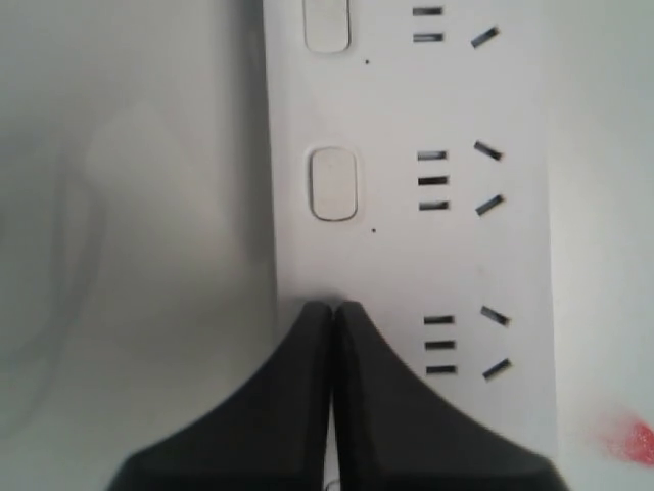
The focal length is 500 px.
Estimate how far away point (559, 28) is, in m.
0.151
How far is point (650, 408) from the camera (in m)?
0.161
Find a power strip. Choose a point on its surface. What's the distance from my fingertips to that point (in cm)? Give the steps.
Where the fingertips would meet: pixel (332, 365), depth ≈ 12.0 cm
Power strip: pixel (407, 118), depth ≈ 12.8 cm
Ahead = object depth - fingertip depth = 12.8 - 12.0 = 0.8 cm
Right of the fingertips ≈ 1.9 cm
Down from the fingertips ≈ -6.1 cm
Distance = sqrt(ahead^2 + right^2 + down^2) = sqrt(0.8^2 + 1.9^2 + (-6.1)^2) = 6.4 cm
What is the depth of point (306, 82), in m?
0.127
